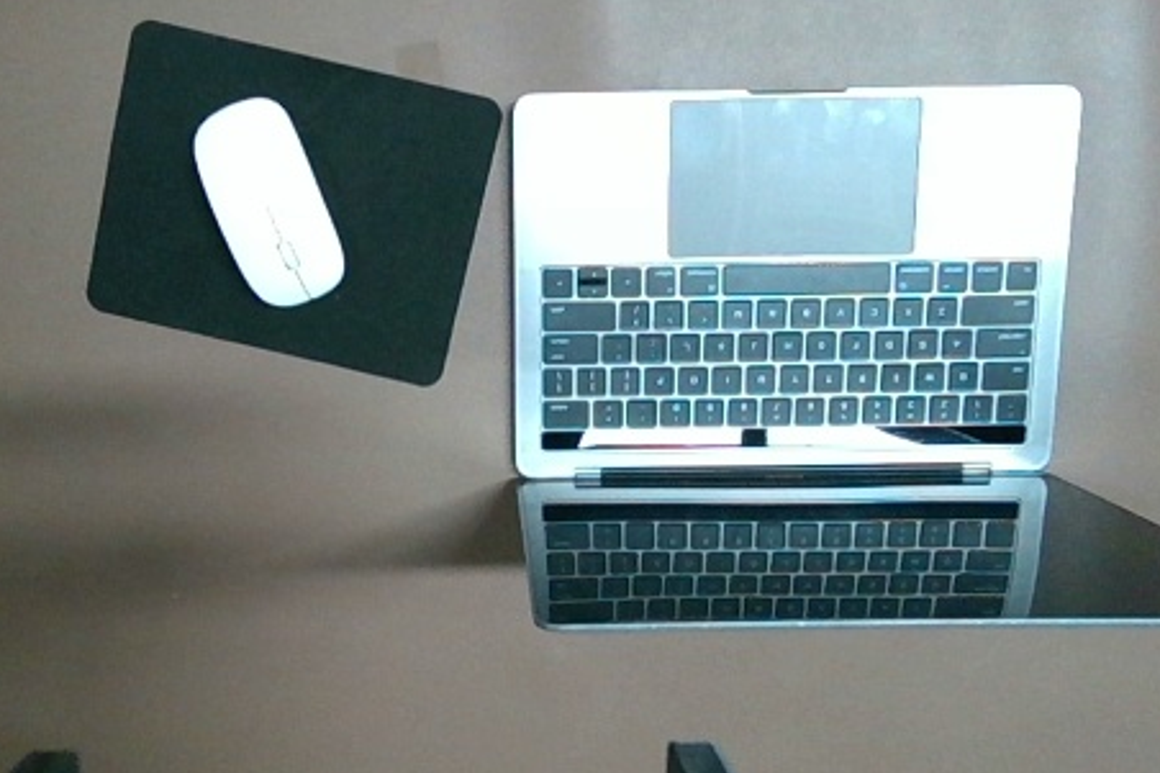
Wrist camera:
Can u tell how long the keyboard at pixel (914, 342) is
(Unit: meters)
I'd guess 0.271 m.

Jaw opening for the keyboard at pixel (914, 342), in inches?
Looks like 3.5 in.

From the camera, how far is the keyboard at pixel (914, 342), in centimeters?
The depth is 54.7 cm.

